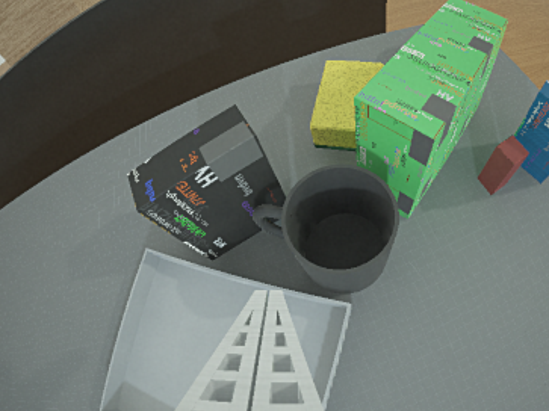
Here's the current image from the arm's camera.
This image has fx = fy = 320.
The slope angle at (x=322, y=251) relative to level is 0 deg.
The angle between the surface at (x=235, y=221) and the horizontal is 90 deg.
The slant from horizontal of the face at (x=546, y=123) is 90 deg.
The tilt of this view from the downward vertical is 28 deg.
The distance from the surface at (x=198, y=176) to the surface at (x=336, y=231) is 151 mm.
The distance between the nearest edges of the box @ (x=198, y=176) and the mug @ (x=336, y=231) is 9 mm.
